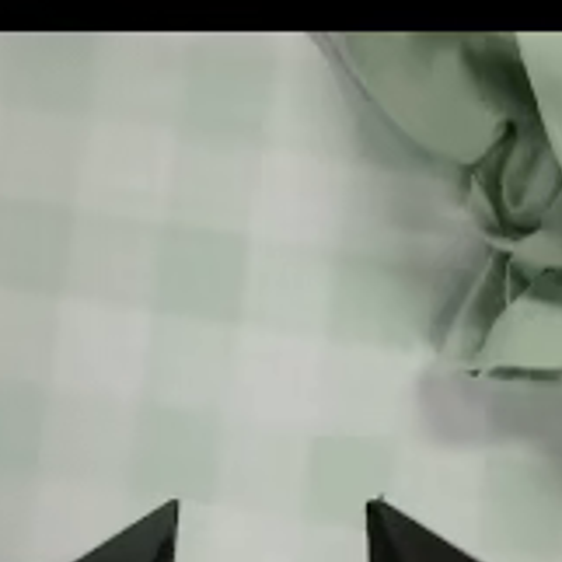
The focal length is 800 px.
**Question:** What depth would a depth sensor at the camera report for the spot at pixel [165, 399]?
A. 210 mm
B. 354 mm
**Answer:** B

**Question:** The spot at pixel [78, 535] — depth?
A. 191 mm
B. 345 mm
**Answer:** B

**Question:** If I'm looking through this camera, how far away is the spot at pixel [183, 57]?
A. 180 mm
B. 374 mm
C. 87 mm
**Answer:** B

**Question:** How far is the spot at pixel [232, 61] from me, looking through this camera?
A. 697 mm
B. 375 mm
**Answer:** B

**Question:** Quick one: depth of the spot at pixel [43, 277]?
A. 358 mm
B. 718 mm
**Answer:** A

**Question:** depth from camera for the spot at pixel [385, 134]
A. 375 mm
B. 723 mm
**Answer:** A

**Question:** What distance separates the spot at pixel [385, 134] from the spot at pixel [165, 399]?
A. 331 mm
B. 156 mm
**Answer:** B

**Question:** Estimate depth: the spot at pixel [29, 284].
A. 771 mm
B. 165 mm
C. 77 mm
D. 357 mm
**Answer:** D

